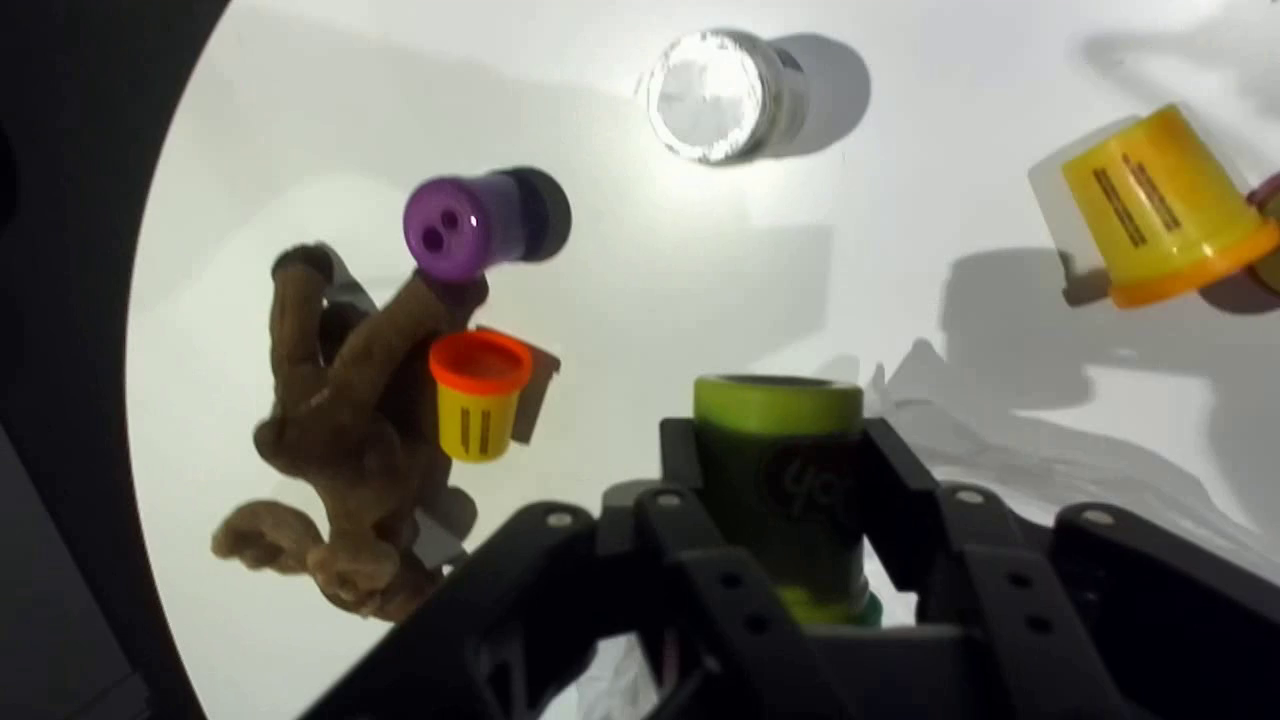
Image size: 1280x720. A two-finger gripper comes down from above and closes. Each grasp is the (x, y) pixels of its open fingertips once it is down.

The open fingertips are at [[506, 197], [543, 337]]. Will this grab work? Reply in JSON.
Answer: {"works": false, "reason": "finger_hits_object"}

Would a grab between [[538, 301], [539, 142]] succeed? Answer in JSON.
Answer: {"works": false, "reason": "slips"}

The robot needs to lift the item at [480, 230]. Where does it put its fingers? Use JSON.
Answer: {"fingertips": [[460, 148], [499, 290]]}

